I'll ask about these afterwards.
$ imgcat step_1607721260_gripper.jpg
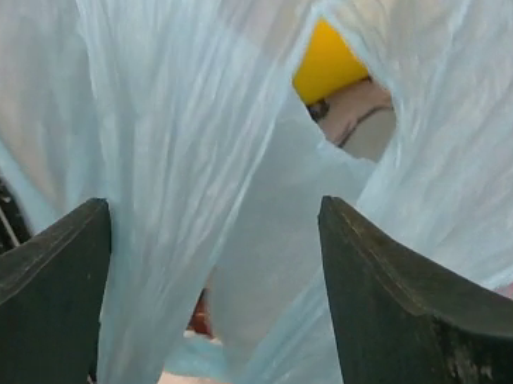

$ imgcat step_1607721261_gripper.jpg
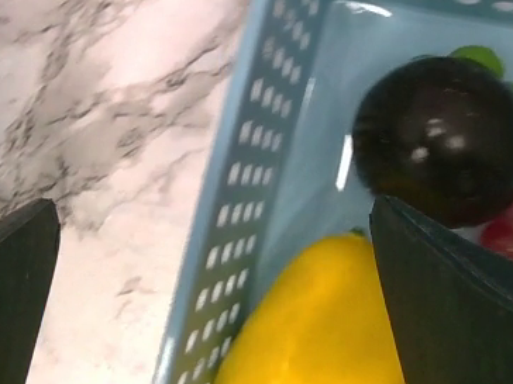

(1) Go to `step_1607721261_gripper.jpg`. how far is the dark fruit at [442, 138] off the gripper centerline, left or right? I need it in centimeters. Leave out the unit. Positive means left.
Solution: -7.1
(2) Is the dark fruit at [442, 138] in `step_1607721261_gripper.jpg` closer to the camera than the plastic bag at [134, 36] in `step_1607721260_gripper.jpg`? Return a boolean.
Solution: False
